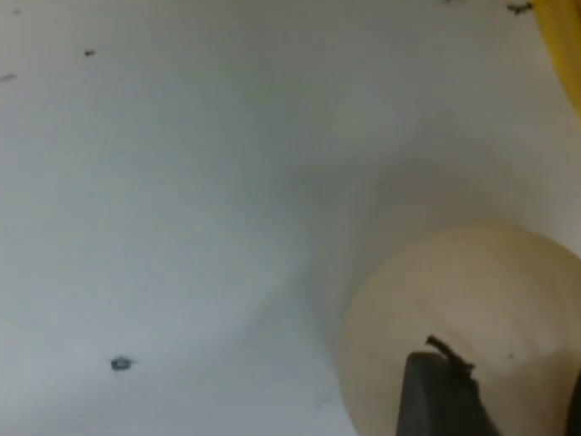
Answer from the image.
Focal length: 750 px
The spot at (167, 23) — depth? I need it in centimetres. 13.4 centimetres, roughly.
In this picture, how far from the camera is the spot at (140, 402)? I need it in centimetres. Roughly 15.6 centimetres.
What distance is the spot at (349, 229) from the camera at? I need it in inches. 5.9 inches, roughly.
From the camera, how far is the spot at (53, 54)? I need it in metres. I'd estimate 0.133 metres.
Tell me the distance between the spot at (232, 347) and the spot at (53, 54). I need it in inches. Estimated: 2.7 inches.
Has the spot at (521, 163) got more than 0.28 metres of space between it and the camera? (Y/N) N
